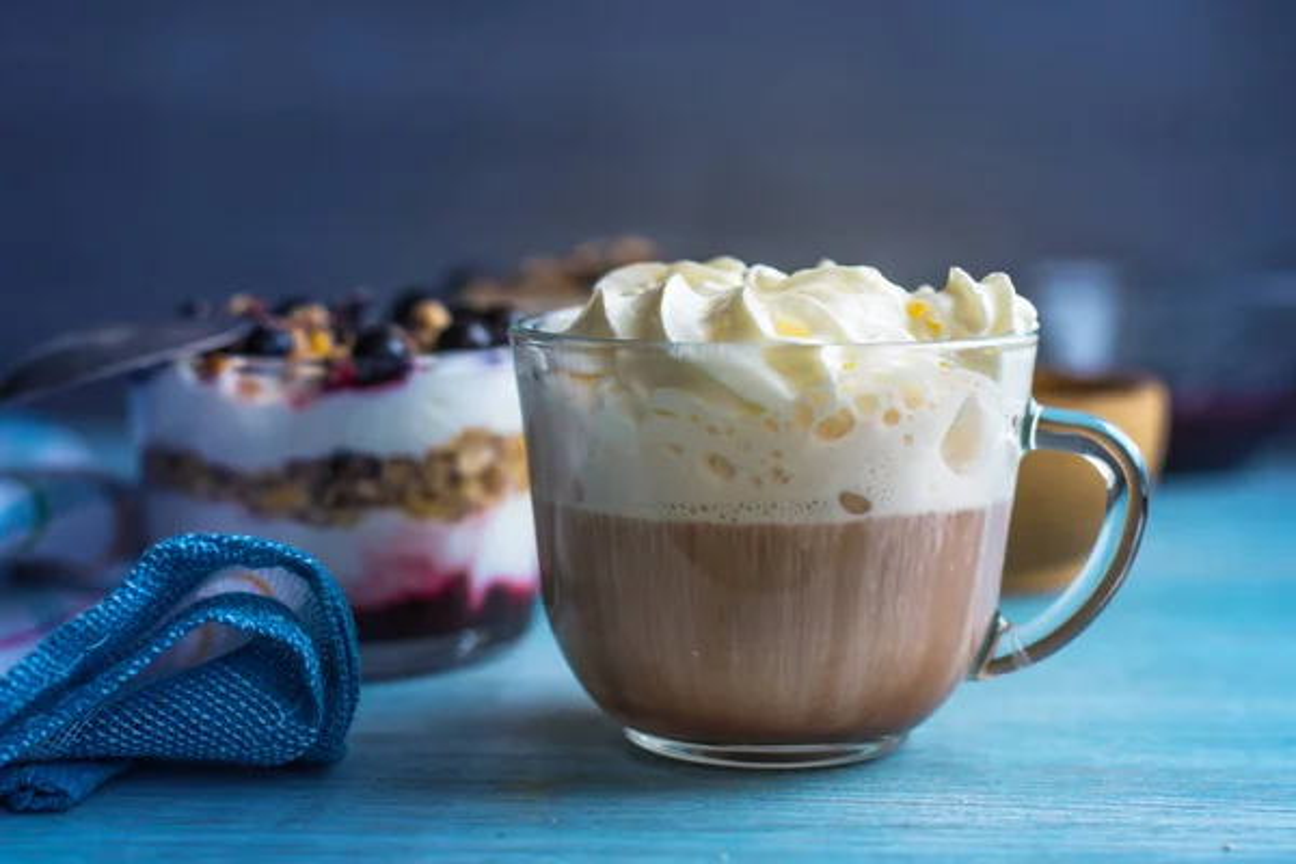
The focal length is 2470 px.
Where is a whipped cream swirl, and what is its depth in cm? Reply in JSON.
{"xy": [795, 305], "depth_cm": 45.0}
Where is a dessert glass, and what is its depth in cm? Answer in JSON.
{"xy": [361, 487], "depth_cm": 53.4}
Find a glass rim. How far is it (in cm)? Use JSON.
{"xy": [551, 338], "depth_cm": 45.7}
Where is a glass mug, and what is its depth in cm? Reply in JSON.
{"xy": [793, 532], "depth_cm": 44.6}
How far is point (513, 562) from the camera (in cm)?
55.7
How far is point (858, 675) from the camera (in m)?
0.46
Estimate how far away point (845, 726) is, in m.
0.46
